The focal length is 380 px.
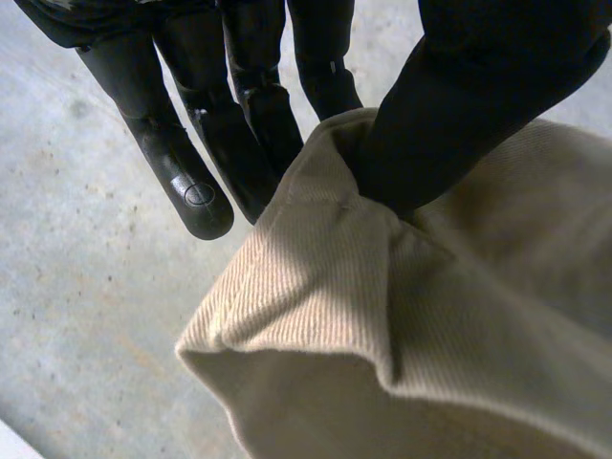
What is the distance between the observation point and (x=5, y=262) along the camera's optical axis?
2.455 ft

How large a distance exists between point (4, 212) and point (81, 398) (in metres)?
0.414

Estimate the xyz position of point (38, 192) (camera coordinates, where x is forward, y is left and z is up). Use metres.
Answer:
(0.777, 0.560, 0.084)

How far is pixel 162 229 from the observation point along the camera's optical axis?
0.746 m

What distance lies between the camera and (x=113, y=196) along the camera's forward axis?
76.7cm

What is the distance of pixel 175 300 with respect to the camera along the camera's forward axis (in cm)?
71.5

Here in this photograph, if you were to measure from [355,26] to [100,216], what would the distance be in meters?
0.685

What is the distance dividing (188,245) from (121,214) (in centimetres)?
15.7

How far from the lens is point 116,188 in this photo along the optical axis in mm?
770

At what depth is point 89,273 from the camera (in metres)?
0.736

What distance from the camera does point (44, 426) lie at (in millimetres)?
680

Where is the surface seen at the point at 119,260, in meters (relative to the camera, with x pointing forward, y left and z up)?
(0.735, 0.370, -0.055)

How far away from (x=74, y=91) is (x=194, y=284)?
1.731 ft

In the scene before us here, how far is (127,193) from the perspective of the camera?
0.767 m

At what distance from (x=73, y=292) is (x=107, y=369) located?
6.59 inches

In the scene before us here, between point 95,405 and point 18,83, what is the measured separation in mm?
726

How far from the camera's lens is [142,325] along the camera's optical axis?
70.9cm

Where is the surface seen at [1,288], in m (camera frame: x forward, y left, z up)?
(0.737, 0.606, -0.110)
